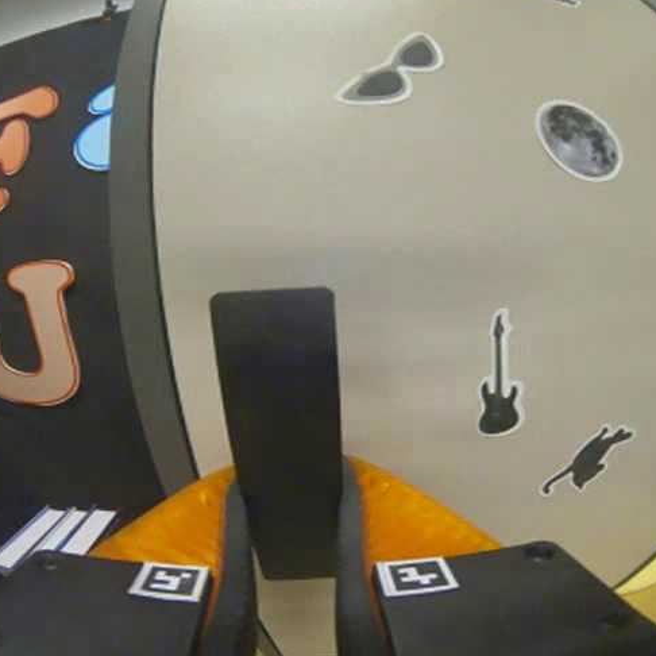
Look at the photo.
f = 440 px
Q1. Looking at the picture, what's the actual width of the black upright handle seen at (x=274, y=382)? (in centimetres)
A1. Approx. 2.9 cm.

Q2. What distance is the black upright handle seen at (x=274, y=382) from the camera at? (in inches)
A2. Approx. 4.2 in.

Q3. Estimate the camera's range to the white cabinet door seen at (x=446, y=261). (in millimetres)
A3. Approx. 142 mm.

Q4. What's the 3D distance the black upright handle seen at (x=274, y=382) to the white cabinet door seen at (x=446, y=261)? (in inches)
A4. Approx. 3.1 in.

